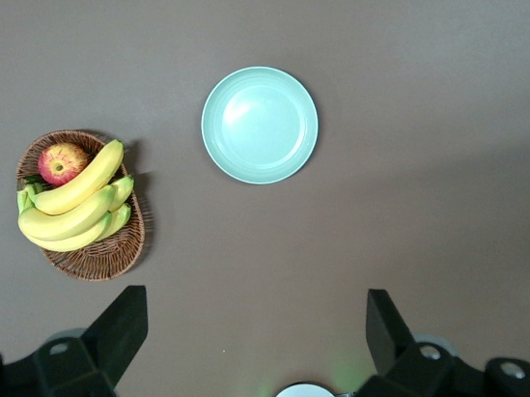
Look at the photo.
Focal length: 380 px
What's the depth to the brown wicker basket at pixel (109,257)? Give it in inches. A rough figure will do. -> 27 inches
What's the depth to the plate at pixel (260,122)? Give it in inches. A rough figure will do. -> 26 inches
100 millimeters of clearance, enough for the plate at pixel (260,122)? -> No
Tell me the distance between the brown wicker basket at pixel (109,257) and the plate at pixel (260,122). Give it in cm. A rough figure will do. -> 38 centimeters
